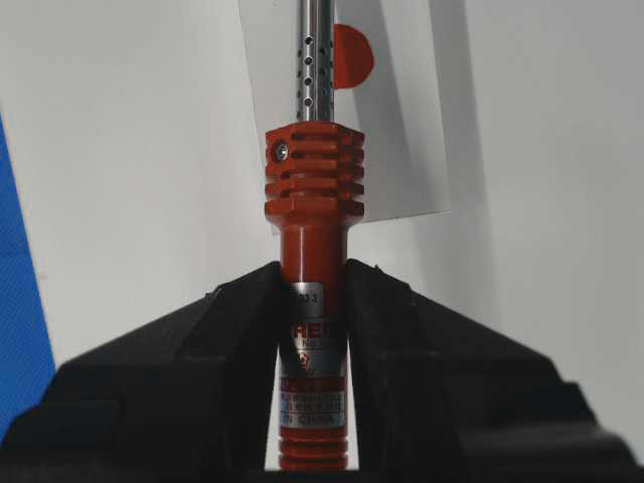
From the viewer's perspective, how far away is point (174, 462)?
0.070 meters

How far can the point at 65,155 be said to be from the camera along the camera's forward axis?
0.701 feet

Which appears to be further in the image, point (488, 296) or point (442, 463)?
point (488, 296)

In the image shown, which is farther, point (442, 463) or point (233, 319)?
point (233, 319)

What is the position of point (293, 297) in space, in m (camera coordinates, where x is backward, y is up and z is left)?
(-0.153, -0.011, 0.006)

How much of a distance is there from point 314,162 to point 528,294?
0.096 meters

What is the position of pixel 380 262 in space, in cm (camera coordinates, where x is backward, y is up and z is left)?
(-21.2, -0.4, -2.0)

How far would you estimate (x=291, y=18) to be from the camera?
0.186 metres

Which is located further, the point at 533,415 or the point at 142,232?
the point at 142,232

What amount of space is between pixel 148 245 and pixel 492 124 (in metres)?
0.117

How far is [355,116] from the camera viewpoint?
0.624 ft

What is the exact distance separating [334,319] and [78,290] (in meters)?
0.108

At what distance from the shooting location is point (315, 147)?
15.3cm

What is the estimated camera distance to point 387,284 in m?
0.129

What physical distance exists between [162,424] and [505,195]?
0.514 feet

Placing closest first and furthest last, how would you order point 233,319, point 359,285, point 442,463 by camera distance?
point 442,463 → point 233,319 → point 359,285

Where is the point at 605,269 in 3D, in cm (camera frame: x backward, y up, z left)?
(-20.7, -0.6, -9.1)

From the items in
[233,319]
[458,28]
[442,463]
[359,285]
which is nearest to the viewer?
[442,463]

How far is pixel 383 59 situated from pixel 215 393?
132 millimetres

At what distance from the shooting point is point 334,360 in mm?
151

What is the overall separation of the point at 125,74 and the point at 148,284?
0.223ft

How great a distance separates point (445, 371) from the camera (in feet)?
0.274

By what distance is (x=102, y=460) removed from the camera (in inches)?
2.71
